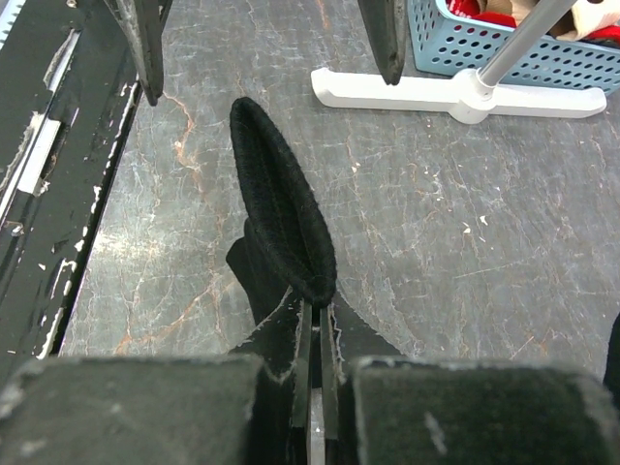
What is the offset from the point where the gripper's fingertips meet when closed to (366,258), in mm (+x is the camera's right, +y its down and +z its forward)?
(49, 6, 230)

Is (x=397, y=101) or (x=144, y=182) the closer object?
(x=144, y=182)

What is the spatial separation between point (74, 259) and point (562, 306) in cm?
44.3

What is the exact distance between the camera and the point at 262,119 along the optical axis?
0.430ft

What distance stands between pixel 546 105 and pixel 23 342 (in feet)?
1.849

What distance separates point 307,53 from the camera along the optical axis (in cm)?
45.6

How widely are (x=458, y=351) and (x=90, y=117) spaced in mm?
384

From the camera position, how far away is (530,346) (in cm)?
38.2

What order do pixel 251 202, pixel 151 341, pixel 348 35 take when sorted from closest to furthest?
pixel 251 202 < pixel 151 341 < pixel 348 35

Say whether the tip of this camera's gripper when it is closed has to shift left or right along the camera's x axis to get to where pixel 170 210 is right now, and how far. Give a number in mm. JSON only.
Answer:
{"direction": "left", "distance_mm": 120}

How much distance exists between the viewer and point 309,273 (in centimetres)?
11.6

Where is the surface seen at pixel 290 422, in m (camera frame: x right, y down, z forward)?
(-0.002, 0.024, 0.052)

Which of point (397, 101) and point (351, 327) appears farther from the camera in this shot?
point (397, 101)

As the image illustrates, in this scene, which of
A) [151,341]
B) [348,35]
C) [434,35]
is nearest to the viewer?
[151,341]

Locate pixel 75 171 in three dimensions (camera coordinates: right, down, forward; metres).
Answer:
(-0.195, -0.050, 0.351)

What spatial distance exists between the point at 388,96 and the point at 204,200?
0.217 metres

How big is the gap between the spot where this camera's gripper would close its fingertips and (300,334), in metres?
0.058

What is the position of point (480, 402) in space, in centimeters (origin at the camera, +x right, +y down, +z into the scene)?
(1.3, 1.3, 3.1)

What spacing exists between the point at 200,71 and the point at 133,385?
0.431m

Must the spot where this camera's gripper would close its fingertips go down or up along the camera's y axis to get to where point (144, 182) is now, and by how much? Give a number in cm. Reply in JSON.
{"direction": "up", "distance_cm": 6.0}

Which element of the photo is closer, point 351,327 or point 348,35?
point 351,327

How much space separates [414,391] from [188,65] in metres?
0.443

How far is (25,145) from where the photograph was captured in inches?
13.69

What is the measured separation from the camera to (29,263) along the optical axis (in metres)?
0.317

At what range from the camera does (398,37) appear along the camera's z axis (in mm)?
156

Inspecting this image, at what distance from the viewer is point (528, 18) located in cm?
36.9

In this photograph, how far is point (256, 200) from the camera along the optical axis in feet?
0.398
